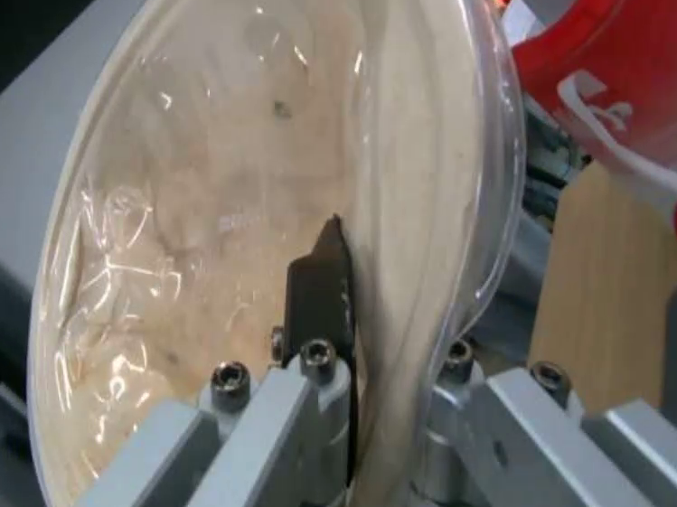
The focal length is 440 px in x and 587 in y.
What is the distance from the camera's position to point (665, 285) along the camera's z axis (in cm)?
50.8

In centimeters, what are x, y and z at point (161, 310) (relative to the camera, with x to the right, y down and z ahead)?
(-7.5, 1.8, 18.1)

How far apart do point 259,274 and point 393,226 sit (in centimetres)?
7.4

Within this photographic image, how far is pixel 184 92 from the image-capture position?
0.587ft

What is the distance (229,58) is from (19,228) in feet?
9.93

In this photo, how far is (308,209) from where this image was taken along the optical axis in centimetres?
16.7

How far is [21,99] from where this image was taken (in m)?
2.77

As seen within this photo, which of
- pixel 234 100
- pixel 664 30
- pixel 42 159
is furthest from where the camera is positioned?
pixel 42 159

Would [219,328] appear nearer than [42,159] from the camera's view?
Yes

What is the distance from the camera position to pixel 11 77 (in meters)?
2.84

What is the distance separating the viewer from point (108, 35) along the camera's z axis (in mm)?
3039

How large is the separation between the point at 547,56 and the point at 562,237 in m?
0.48

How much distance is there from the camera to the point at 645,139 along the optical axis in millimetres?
377

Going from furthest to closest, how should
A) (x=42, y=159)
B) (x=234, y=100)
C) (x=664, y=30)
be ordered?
(x=42, y=159) > (x=664, y=30) > (x=234, y=100)

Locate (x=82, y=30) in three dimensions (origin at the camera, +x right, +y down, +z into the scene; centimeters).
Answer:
(-184.2, -120.7, 303.0)

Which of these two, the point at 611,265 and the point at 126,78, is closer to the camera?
the point at 126,78

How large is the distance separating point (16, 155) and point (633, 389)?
3261mm

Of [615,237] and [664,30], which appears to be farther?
[615,237]

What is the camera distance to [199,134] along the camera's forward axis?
182 mm

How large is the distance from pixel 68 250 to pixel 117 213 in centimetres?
2.4

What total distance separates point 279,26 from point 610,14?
275 millimetres

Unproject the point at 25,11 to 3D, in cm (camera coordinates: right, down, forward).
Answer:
(-211.1, -122.9, 281.3)

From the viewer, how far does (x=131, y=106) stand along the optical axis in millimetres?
181
